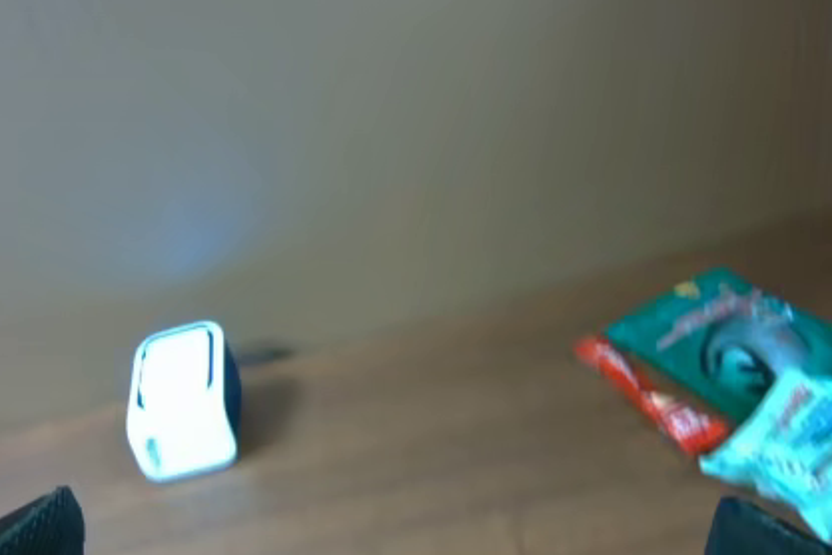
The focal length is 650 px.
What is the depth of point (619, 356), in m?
0.562
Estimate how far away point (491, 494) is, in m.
0.477
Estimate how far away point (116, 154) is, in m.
0.604
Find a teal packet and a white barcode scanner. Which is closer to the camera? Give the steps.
Teal packet: pixel (821, 428), depth: about 41.6 cm
White barcode scanner: pixel (186, 384), depth: about 57.9 cm
Compare the depths: 41.6 < 57.9
Closer: teal packet
